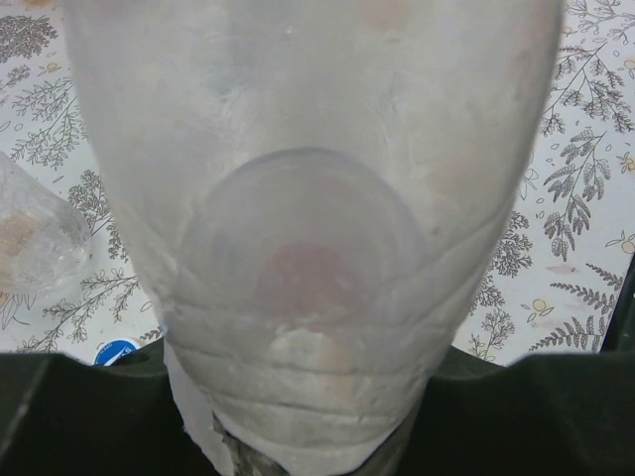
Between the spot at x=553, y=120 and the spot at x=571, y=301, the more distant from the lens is the spot at x=553, y=120.
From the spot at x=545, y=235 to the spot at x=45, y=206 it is 13.1 inches.
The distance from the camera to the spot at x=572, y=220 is 9.8 inches.
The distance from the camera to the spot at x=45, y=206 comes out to 10.4 inches.
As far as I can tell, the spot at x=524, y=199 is 10.1 inches from the camera.
